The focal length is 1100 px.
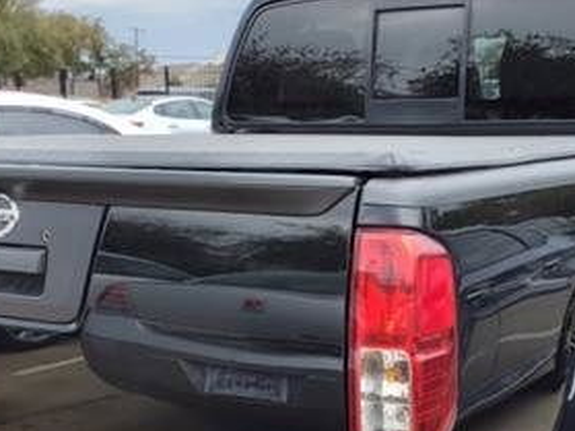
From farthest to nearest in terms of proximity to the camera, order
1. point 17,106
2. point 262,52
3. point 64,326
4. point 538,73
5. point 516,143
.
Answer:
point 17,106
point 262,52
point 538,73
point 516,143
point 64,326

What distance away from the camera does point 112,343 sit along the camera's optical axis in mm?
2323

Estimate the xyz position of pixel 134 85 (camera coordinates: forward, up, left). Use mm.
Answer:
(53143, 6050, 7153)

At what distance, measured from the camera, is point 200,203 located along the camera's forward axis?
87.8 inches

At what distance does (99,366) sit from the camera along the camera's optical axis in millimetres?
2359

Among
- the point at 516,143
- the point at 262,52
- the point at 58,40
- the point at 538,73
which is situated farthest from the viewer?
the point at 58,40

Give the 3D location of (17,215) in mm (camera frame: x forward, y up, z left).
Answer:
(2500, -2, 601)

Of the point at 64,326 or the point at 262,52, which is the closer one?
the point at 64,326

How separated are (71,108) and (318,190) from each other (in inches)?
191

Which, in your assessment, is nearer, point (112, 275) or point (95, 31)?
point (112, 275)

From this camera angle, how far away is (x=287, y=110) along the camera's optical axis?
4451 millimetres

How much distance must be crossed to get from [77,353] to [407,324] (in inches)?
31.1

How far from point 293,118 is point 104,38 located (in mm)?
65712

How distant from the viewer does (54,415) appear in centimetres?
249

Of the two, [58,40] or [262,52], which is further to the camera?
[58,40]

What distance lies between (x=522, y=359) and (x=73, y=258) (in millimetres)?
988

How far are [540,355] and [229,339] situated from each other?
0.71 meters

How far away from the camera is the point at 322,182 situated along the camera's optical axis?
2100 millimetres

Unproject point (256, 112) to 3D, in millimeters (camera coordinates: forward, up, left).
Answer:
(4570, 416, 124)

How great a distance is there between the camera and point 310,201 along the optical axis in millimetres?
2095

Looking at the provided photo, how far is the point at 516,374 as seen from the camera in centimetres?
229

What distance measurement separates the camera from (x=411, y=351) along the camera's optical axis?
2004 millimetres

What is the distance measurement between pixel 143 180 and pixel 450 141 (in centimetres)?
102
